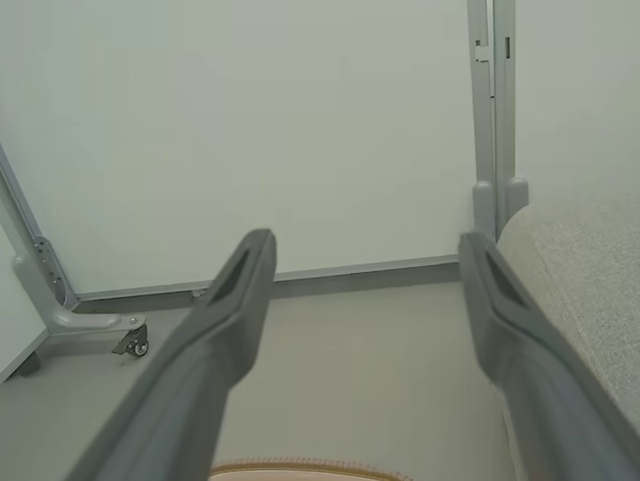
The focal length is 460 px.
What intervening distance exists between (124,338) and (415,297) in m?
0.610

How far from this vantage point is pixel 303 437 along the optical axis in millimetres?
742

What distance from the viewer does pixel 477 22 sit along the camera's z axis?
2.457 feet

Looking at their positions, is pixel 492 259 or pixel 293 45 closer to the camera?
pixel 492 259

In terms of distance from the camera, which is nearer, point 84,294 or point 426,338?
point 426,338

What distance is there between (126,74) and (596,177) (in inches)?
36.12

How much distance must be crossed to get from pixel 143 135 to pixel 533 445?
0.965 m

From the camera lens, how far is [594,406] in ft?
0.213

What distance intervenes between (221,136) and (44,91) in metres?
0.355

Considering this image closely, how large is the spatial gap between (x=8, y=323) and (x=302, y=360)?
569 mm

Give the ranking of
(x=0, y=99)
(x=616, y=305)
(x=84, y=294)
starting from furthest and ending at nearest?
(x=84, y=294) → (x=0, y=99) → (x=616, y=305)

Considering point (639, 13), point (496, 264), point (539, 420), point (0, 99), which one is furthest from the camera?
point (0, 99)

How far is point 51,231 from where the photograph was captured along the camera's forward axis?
105.7cm

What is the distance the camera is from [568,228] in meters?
0.468

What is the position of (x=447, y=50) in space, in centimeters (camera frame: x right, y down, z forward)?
(22.6, -33.5, 77.8)

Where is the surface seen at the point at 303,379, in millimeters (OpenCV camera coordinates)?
(-29, 250, 852)

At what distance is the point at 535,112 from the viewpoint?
2.635 ft

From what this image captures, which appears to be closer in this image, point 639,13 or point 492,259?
point 492,259

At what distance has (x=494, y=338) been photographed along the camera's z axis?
0.085 meters

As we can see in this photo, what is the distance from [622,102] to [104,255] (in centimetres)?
110.7

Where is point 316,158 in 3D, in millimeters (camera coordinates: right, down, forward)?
(-7, -161, 903)

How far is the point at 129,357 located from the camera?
1016 mm

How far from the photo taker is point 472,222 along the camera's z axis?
92.3 cm
